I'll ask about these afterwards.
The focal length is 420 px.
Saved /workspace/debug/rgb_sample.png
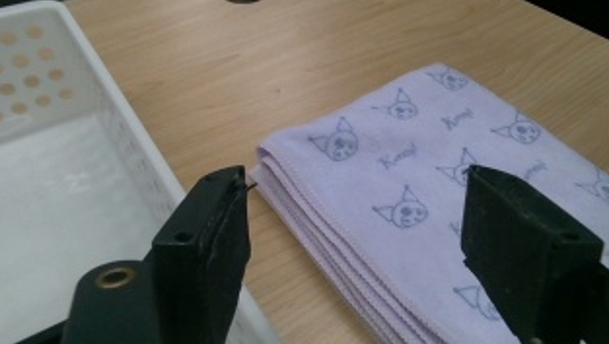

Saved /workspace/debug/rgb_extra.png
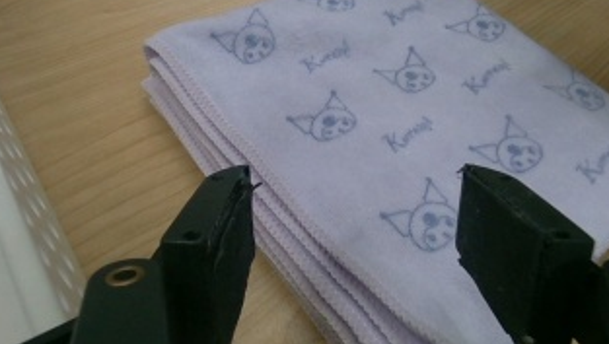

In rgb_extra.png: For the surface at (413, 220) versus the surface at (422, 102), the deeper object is the surface at (422, 102).
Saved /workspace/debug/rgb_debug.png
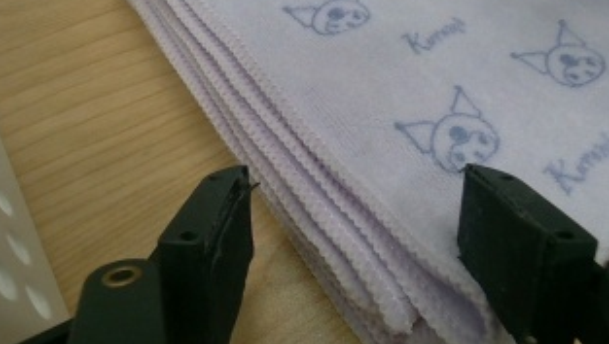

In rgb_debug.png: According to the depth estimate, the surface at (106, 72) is 16.0 cm from the camera.
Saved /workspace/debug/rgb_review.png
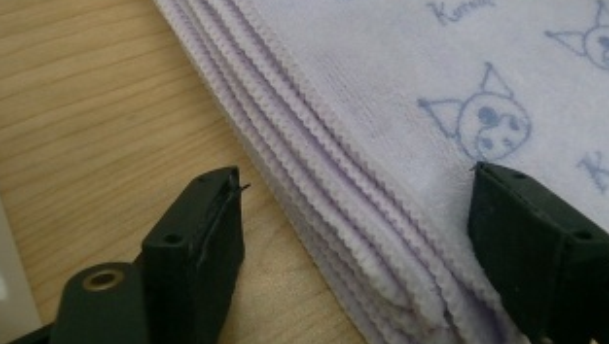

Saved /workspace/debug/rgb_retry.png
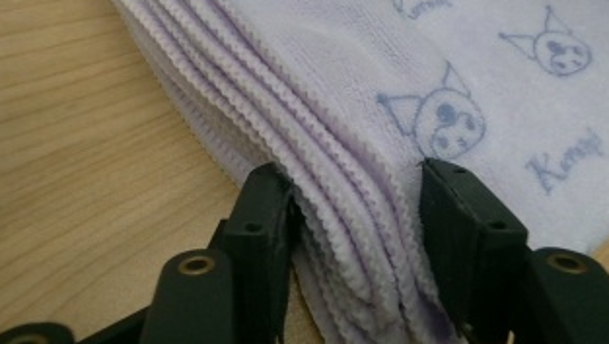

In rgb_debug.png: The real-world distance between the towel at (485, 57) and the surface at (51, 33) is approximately 16.4 cm.
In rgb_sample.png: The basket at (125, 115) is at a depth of 19.4 cm.
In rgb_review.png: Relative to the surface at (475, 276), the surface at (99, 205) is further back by 3.4 cm.
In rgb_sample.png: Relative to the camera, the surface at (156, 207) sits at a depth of 22.3 cm.
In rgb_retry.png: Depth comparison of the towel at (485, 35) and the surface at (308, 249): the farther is the towel at (485, 35).
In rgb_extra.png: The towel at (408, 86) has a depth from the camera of 20.0 cm.
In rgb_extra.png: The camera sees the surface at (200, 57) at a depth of 19.6 cm.
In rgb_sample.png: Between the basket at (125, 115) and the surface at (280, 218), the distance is 10.1 cm.
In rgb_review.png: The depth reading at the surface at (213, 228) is 7.6 cm.
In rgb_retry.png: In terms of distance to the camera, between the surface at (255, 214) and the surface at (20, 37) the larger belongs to the surface at (20, 37).
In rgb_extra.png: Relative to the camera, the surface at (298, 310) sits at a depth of 16.1 cm.
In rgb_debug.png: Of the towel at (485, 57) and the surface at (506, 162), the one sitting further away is the towel at (485, 57).
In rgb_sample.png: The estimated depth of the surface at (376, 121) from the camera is 26.4 cm.
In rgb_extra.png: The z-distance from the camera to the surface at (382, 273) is 14.2 cm.
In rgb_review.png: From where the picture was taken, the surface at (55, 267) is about 10.5 cm away.
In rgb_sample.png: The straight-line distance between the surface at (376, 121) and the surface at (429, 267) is 9.8 cm.
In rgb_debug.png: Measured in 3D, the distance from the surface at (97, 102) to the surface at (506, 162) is 13.6 cm.
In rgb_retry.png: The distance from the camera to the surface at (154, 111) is 12.2 cm.
